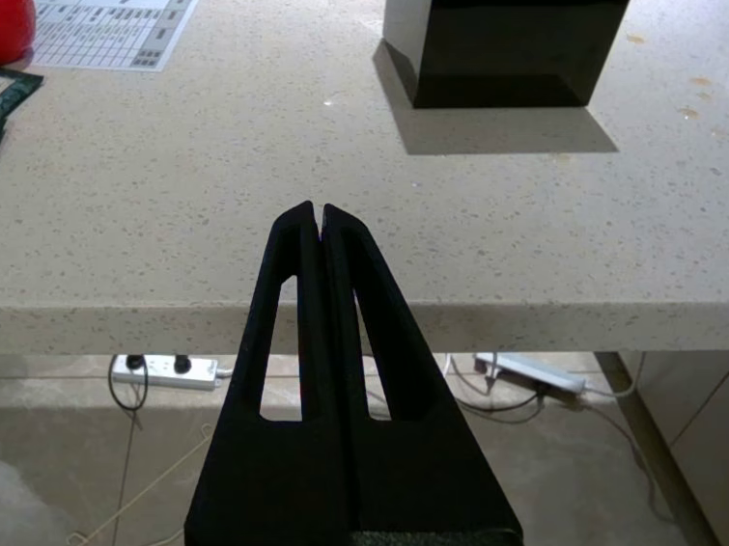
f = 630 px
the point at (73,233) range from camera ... 33cm
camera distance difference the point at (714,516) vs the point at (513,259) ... 81cm
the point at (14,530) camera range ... 107cm
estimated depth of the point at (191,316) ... 31cm
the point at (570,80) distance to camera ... 48cm
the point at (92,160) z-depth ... 39cm
